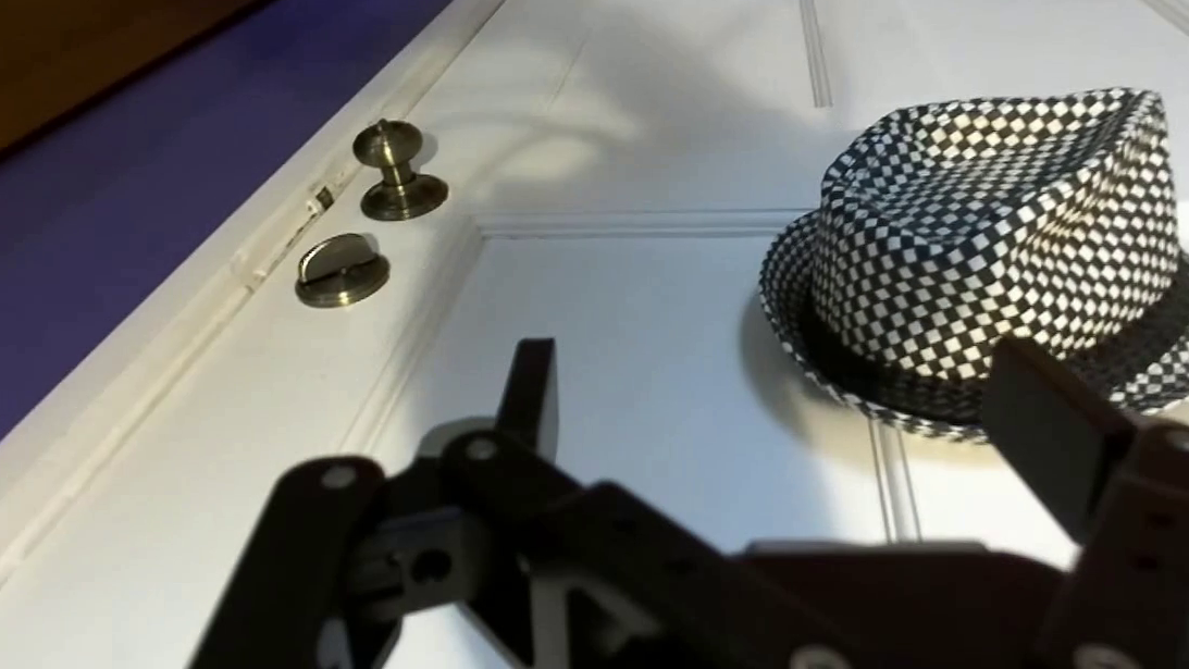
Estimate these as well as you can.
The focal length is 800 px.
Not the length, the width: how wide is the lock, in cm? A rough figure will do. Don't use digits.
Six centimetres.
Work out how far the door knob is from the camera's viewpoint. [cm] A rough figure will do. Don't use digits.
Sixty-two centimetres.
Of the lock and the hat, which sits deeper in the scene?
The lock.
